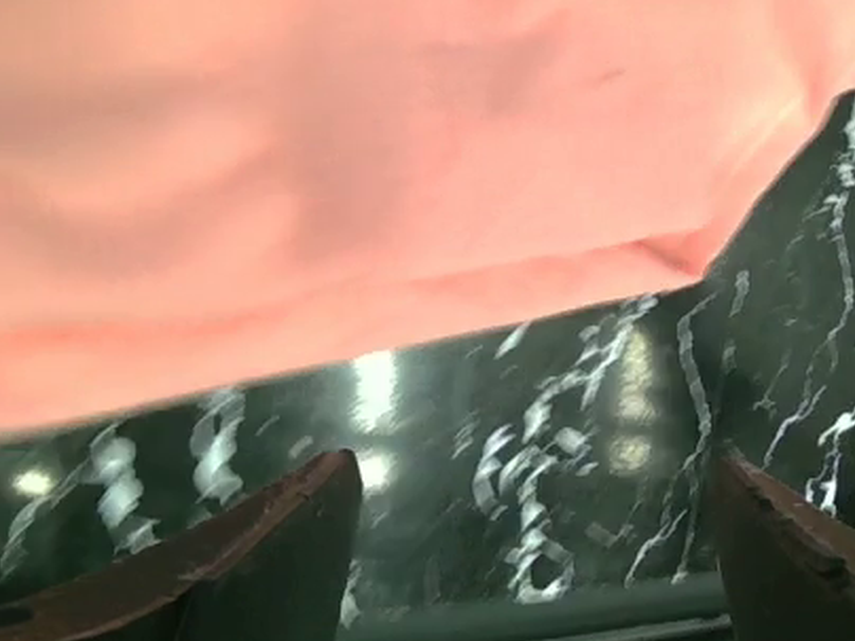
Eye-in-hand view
Q: With the cloth located at (214, 123) held fixed, is a leftward move what the gripper needs to line up with it?
a. No
b. Yes
A: b
Q: If the camera-carrying gripper advances 30 centimetres, do the fingertips travel past the point even with the cloth located at (214, 123)?
a. Yes
b. No
A: a
